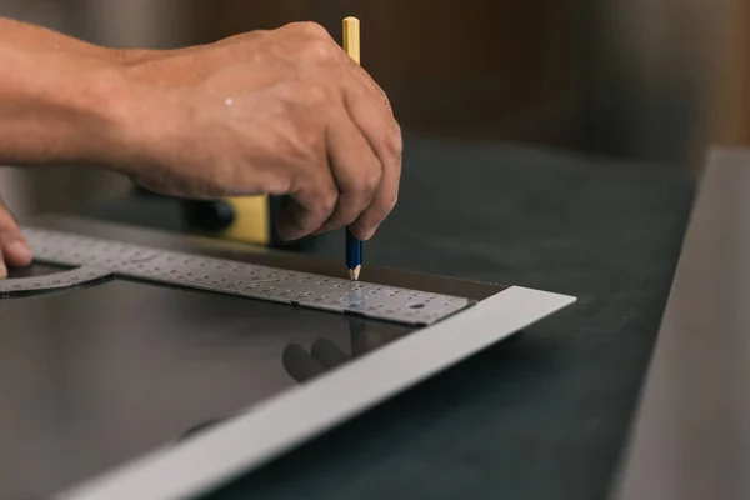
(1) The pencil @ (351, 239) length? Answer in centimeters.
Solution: 11.5 centimeters
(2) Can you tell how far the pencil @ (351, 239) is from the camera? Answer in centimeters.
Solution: 67.7 centimeters
